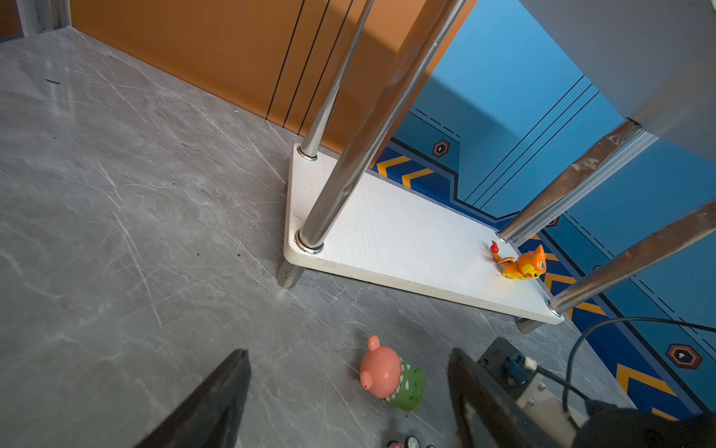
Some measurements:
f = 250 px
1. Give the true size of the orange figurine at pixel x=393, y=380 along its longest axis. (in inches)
About 2.5 in.
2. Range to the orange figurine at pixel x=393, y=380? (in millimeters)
About 229 mm.
